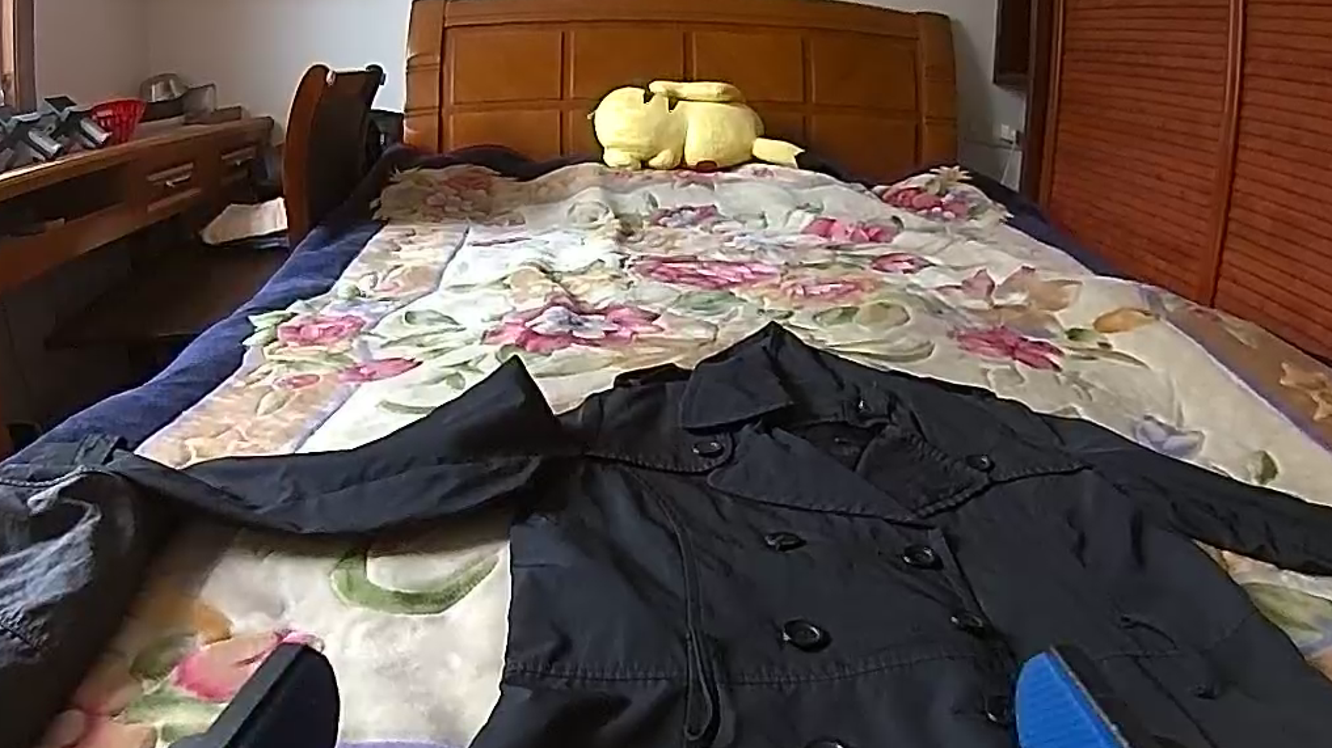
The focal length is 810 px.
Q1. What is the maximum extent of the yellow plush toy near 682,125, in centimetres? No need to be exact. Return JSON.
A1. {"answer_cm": 37}

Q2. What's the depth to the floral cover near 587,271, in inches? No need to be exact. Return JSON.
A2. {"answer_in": 45}

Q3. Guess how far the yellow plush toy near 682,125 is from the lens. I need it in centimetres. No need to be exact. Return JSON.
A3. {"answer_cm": 167}

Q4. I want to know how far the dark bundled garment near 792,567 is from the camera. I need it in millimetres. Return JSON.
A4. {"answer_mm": 473}

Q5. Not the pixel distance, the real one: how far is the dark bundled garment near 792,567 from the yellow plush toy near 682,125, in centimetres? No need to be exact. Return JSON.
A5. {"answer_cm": 141}

